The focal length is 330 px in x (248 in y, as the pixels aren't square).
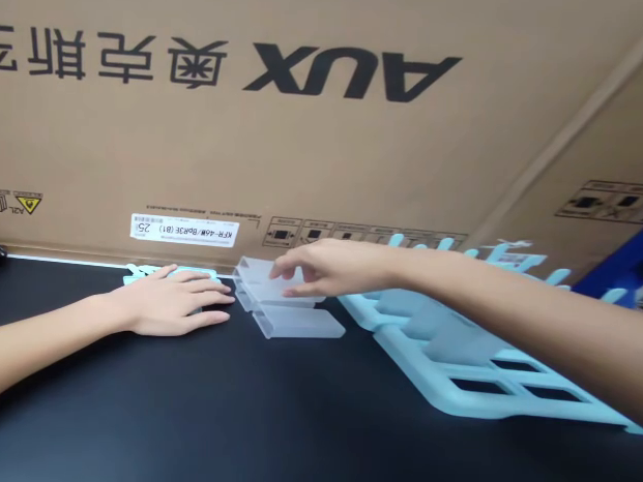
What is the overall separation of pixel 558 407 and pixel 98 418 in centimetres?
36.9

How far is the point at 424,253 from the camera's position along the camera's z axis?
0.326 meters

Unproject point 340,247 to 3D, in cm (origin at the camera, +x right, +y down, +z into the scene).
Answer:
(1.5, 1.0, 35.8)

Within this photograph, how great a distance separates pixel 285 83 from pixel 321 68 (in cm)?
3.6

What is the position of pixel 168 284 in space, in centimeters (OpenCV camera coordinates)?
(-15.5, 6.2, 33.3)

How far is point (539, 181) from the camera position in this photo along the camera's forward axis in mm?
540

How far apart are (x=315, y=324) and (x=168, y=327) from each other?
16.4cm

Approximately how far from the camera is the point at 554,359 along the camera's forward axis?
275 mm

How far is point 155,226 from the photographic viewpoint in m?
0.403

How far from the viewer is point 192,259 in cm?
47.0

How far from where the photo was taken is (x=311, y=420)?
10.80 inches

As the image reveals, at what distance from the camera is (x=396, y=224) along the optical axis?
522mm

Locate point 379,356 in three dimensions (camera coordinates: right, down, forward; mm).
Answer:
(56, 160, 395)

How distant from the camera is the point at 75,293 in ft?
1.185

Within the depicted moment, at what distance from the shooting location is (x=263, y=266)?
1.445 ft

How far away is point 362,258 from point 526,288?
0.331 ft
